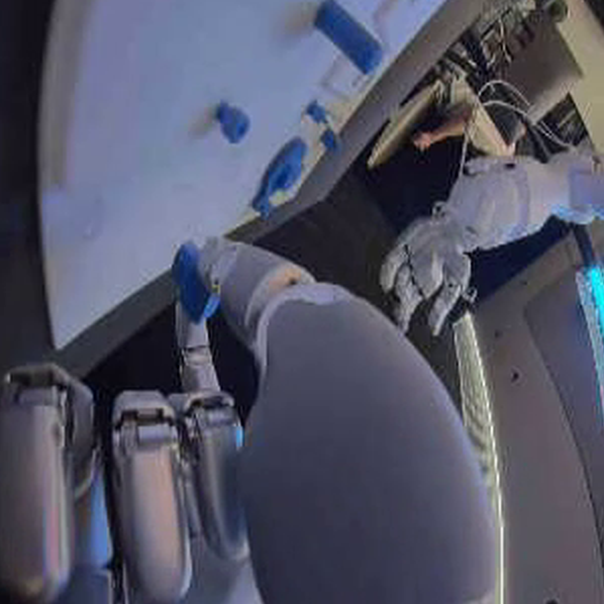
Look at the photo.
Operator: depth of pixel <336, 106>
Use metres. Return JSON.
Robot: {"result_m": 0.284}
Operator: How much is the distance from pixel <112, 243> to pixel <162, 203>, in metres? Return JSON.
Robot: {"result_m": 0.037}
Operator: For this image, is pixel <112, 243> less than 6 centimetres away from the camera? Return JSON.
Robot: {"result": false}
